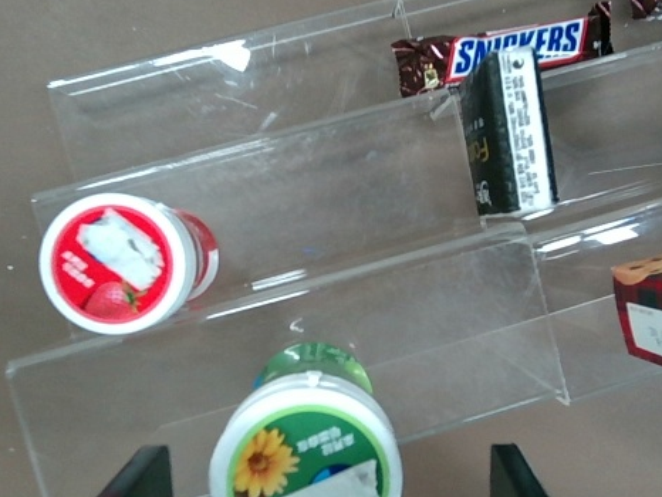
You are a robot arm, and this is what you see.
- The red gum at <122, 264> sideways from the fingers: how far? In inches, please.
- left by 3.3 in
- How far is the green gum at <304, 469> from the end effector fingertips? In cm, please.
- approx. 0.9 cm
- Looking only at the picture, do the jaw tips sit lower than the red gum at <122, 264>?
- yes
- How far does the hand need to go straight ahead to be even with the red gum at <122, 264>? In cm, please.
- approx. 5.7 cm
